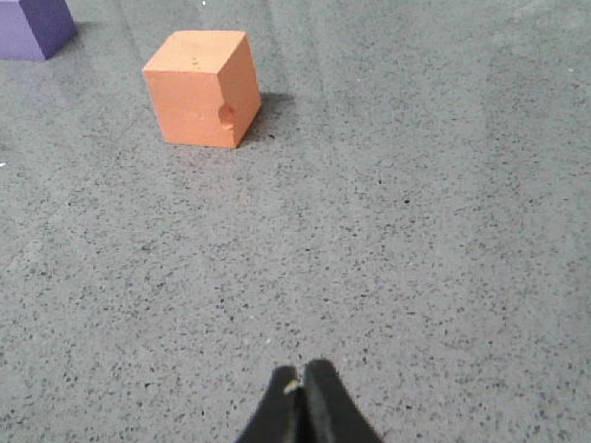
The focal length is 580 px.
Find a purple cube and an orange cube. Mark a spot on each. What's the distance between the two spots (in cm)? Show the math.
Purple cube: at (25, 18), depth ~ 55.4 cm
Orange cube: at (201, 77), depth ~ 39.0 cm
Gap across the image ~ 22.3 cm
Depth gap = 55.4 - 39.0 = 16.4 cm
Distance = sqrt(gap across the image**2 + depth gap**2) = sqrt(22.3**2 + 16.4**2) = 27.7 cm
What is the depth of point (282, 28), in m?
0.551
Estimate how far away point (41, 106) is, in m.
0.512
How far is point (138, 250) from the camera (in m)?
0.356
